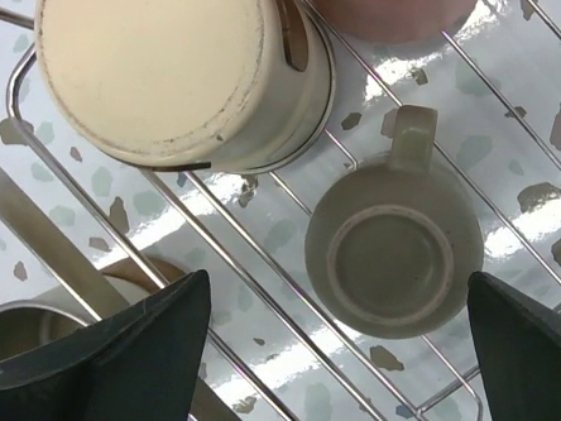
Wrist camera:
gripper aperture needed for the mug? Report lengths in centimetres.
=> The mug: about 5.9 cm.
